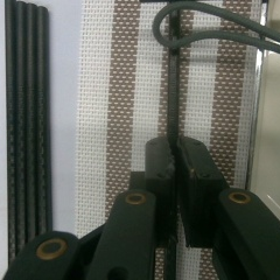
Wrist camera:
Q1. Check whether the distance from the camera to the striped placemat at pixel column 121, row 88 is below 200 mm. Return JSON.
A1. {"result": true}

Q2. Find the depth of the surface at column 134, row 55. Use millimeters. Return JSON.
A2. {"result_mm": 109}

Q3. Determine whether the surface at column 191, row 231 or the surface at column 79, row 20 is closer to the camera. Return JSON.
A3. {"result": "surface at column 191, row 231"}

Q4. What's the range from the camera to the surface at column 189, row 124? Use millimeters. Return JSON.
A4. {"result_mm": 108}

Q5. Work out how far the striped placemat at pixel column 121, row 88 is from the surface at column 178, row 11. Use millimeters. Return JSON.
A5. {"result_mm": 40}

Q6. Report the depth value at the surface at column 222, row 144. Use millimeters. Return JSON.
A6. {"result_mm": 107}

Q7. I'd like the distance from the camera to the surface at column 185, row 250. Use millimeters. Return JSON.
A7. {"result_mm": 101}

